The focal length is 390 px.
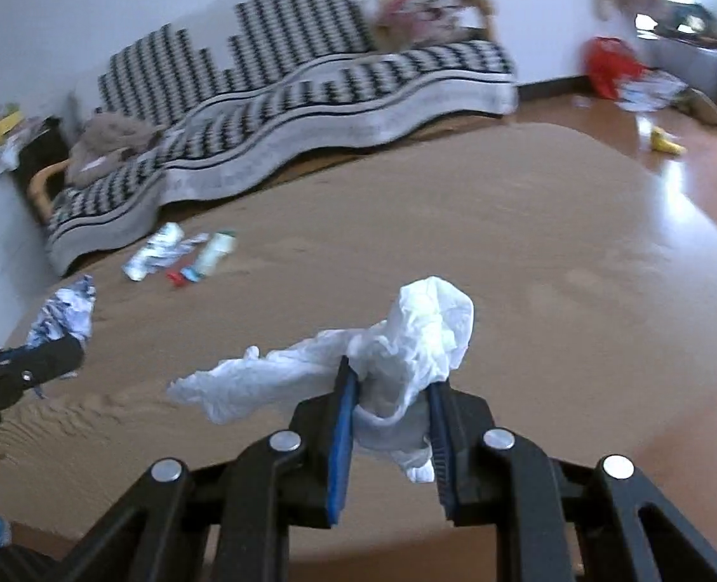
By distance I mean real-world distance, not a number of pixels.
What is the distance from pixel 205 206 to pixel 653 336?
1105 mm

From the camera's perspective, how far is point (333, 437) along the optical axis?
8.1cm

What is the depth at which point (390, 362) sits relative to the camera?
4.36 inches

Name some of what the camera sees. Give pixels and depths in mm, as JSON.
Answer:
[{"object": "crumpled white tissue", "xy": [389, 358], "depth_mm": 111}]

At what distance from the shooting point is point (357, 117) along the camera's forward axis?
100.5cm

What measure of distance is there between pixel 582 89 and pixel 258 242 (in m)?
2.170

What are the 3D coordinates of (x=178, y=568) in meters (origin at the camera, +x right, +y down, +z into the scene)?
(-0.032, 0.048, 0.050)

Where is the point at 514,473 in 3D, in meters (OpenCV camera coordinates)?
(0.029, 0.035, 0.064)

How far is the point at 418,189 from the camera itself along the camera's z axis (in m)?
0.488

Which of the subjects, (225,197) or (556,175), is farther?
(225,197)

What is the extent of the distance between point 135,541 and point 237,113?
1221 mm

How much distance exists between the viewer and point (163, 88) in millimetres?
1303

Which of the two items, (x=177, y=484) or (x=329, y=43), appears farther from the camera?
(x=329, y=43)

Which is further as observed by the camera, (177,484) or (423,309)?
(423,309)

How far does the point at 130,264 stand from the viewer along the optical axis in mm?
544

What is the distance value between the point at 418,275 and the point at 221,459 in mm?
242

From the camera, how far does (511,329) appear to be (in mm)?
291

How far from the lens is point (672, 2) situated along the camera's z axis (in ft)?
3.985
